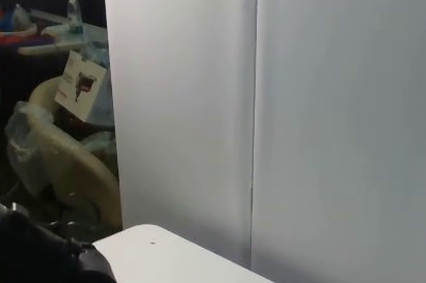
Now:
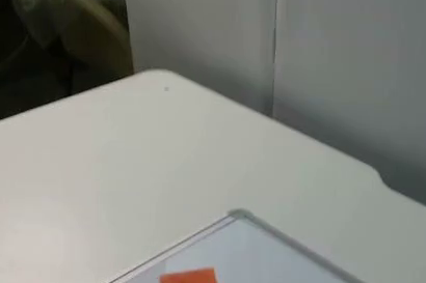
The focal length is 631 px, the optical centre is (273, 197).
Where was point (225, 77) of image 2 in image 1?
[207, 229]
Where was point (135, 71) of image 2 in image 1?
[123, 220]
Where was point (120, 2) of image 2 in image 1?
[111, 152]
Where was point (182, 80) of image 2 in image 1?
[167, 233]
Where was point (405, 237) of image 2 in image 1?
out of view
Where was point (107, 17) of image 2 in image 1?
[98, 166]
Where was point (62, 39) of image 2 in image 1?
[54, 186]
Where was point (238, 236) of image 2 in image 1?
out of view
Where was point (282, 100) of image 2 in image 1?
[259, 251]
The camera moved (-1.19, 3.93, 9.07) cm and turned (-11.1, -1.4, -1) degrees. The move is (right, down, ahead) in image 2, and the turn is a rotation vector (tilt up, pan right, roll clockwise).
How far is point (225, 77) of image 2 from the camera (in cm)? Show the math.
Match in image 1: (207, 229)
Lens distortion: small
Corrected for the turn = (207, 229) rotated by (11.1, 1.4, 1) degrees = (223, 105)
Shift in y = 105 - 77 = 28 px
Pixels from centre = 105 - 197 = -92 px
Depth = (focal length · move down - pixels from centre · move ahead) / shift = (631 · 3.93 - (-92) · 9.07) / 28 = (2479.83 - (-834.44)) / 28 = 3314.27 / 28 = 118.4 cm
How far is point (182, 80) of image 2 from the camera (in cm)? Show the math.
Match in image 1: (167, 233)
Lens distortion: small
Corrected for the turn = (167, 233) rotated by (11.1, 1.4, 1) degrees = (183, 109)
Shift in y = 109 - 80 = 29 px
Pixels from centre = 109 - 197 = -88 px
Depth = (focal length · move down - pixels from centre · move ahead) / shift = (631 · 3.93 - (-88) · 9.07) / 29 = (2479.83 - (-798.16)) / 29 = 3277.99 / 29 = 113.0 cm
